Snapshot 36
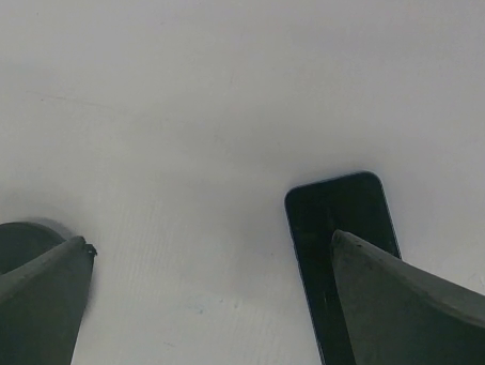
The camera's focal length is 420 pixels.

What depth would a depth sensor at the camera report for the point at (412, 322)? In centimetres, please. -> 9.2
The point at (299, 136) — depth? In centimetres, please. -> 32.9
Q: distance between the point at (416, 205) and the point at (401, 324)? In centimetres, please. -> 23.1
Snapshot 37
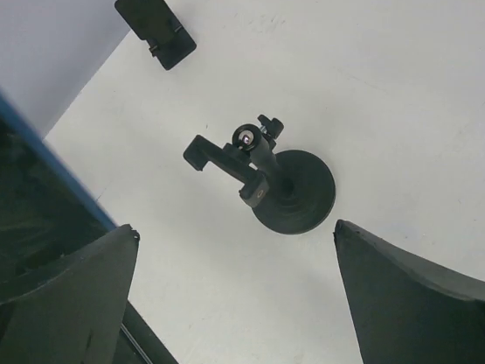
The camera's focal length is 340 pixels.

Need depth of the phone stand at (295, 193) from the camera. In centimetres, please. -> 43.3
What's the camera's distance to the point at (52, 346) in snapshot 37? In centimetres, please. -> 8.0
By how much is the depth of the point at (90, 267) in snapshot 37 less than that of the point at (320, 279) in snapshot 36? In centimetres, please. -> 20.5
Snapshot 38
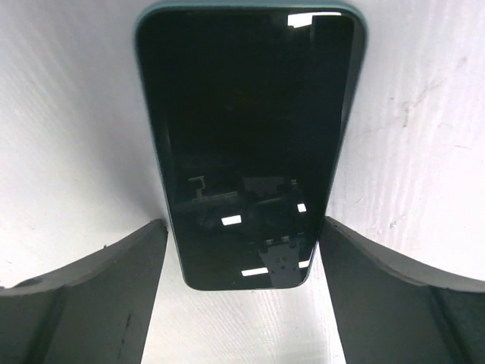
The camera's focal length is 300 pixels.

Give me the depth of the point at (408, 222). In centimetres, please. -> 15.6
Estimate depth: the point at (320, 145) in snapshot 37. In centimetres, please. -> 45.9
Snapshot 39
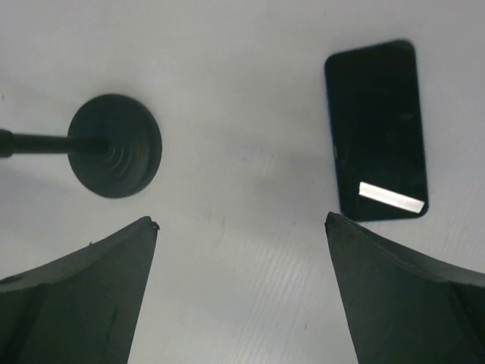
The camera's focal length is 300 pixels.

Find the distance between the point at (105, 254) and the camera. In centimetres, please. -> 9.6
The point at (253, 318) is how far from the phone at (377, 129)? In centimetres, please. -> 21.2
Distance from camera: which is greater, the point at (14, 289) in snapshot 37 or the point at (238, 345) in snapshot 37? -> point at (238, 345) in snapshot 37
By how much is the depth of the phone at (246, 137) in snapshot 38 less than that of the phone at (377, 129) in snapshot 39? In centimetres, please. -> 13.3
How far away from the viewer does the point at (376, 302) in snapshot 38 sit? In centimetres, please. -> 8.2
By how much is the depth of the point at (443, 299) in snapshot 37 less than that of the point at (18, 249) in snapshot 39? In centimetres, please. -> 30.7
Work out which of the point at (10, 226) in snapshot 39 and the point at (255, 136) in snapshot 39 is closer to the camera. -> point at (255, 136) in snapshot 39
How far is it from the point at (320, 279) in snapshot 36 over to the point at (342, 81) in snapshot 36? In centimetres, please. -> 15.1
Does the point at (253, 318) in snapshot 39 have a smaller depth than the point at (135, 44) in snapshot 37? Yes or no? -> yes
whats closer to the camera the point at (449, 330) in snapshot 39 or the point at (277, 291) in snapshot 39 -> point at (449, 330) in snapshot 39
